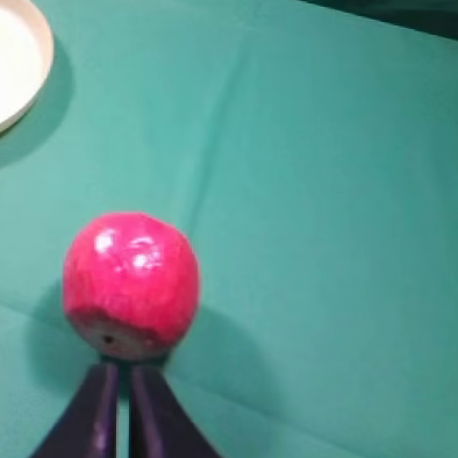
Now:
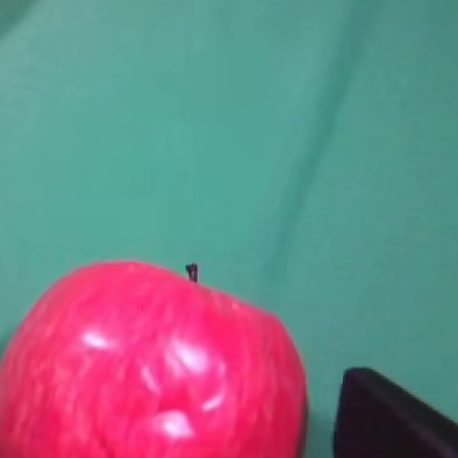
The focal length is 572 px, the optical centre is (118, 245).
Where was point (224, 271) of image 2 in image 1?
hidden
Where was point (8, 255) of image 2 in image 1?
[50, 246]
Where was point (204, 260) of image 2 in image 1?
hidden
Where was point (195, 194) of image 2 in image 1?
hidden
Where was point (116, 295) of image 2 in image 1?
[116, 215]
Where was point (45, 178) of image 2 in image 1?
[67, 209]
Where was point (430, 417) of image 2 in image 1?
on the gripper
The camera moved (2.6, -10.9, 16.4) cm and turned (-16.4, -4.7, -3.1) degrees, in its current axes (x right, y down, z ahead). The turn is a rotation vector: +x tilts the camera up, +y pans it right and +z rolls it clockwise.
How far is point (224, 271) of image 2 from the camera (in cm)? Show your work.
In image 1: hidden, so can't triangulate
Depth ~ 18.8 cm
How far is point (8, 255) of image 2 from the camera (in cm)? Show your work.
In image 1: (50, 246)
Lens distortion: small
Without the rotation = (50, 246) rotated by (16.4, 4.7, 3.1) degrees = (100, 76)
Shift in y = 76 - 255 = -179 px
Pixels from centre = 76 - 245 = -169 px
Depth = (focal length * move down - pixels from centre * move ahead) / shift = (572 * (-10.9) - (-169) * 16.4) / (-179) = (-6234.8 - (-2771.6)) / (-179) = -3463.2 / (-179) = 19.3 cm
